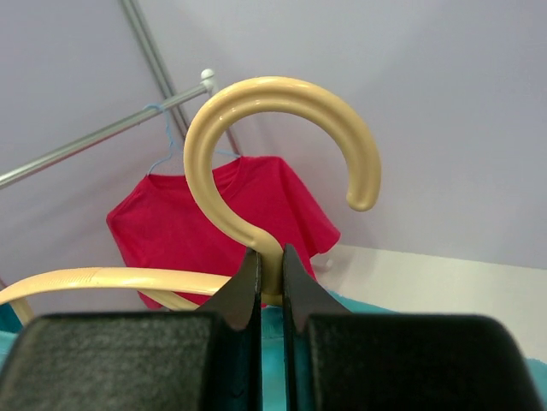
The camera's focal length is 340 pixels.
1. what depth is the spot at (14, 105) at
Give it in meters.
Approx. 0.658 meters
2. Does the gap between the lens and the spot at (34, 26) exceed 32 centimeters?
Yes
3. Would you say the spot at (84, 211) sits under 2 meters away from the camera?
Yes
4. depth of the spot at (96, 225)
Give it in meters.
Approx. 0.796 meters
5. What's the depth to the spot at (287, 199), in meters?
Approx. 0.721 meters
